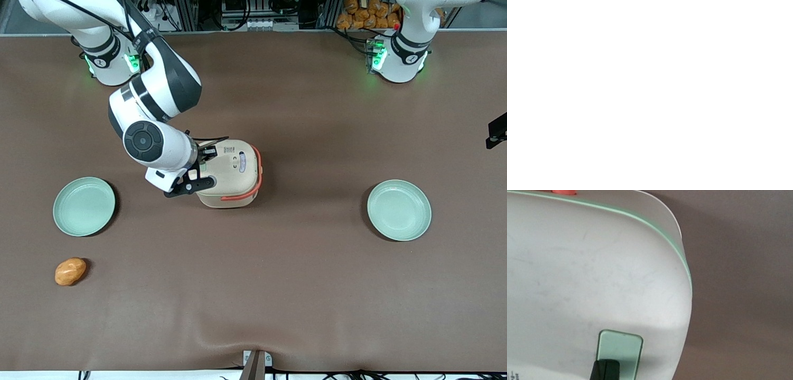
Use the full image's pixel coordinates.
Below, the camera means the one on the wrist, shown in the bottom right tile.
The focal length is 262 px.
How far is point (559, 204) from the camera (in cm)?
14.5
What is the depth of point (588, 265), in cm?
13.9
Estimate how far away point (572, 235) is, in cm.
13.8
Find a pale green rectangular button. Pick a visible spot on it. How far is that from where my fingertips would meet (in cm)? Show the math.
Where the fingertips would meet: pixel (609, 368), depth ≈ 15.5 cm
Pale green rectangular button: pixel (624, 350), depth ≈ 15.7 cm
Ahead = object depth - fingertip depth = 15.7 - 15.5 = 0.2 cm
Right of the fingertips ≈ 0.9 cm
Down from the fingertips ≈ -1.0 cm
Straight-line distance = √(ahead² + right² + down²) = √(0.2² + 0.9² + (-1.0)²) = 1.4 cm
